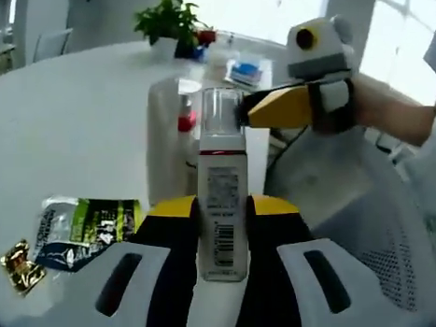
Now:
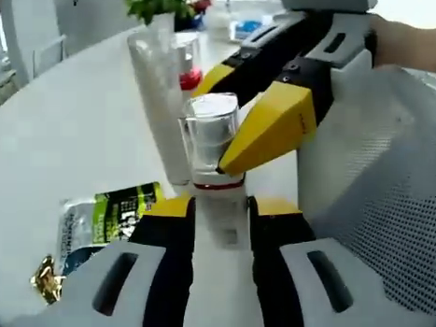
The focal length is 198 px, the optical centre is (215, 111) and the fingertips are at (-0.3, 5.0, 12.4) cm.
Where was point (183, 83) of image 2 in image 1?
[180, 124]
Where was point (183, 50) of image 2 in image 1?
[185, 97]
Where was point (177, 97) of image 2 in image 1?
[175, 136]
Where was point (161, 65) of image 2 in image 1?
[167, 106]
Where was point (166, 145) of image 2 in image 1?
[156, 172]
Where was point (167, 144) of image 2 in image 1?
[157, 171]
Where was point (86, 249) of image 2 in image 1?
[62, 244]
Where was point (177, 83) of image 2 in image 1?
[176, 123]
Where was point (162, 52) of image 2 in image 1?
[170, 97]
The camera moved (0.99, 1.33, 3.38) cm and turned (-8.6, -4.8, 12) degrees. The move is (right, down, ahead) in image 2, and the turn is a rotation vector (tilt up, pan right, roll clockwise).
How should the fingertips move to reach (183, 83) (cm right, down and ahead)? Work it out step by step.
In image 1: (180, 124)
Lens distortion: small
Without the rotation = (180, 124) rotated by (8.6, 4.8, -12) degrees = (197, 100)
Disparity in y = 100 − 83 = 17 px
Pixels from centre = 100 − 111 = -11 px
Depth = (focal length × move down − pixels from centre × move ahead) ÷ disparity = (198 × 1.33 − (-11) × 3.38) ÷ 17 = (263.34 − (-37.18)) ÷ 17 = 300.52 ÷ 17 = 17.7 cm
Right of the camera = (x − centre x) × depth ÷ focal length = (183 − 215) × 17.7 ÷ 198 = -2.9 cm
Down from the camera = (y − centre y) × depth ÷ focal length = (83 − 111) × 17.7 ÷ 198 = -2.5 cm
Offset = (right, down, depth) − fingertips = (-2.9, -2.5, 17.7) − (-0.3, 5.0, 12.4) = (-2.6, -7.5, 5.3) cm
Would the fingertips close on that exact spot? no
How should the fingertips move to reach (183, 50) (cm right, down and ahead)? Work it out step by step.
In image 1: (185, 97)
Lens distortion: small
Without the rotation = (185, 97) rotated by (8.6, 4.8, -12) degrees = (196, 72)
Disparity in y = 72 − 50 = 22 px
Pixels from centre = 72 − 111 = -39 px
Depth = (focal length × move down − pixels from centre × move ahead) ÷ disparity = (198 × 1.33 − (-39) × 3.38) ÷ 22 = (263.34 − (-131.82)) ÷ 22 = 395.16 ÷ 22 = 18.0 cm
Right of the camera ≈ -3.0 cm
Down from the camera ≈ -5.8 cm
Offset = (right, down, depth) − fingertips = (-3.0, -5.8, 18.0) − (-0.3, 5.0, 12.4) = (-2.7, -10.8, 5.6) cm
Would the fingertips close on that exact spot? no
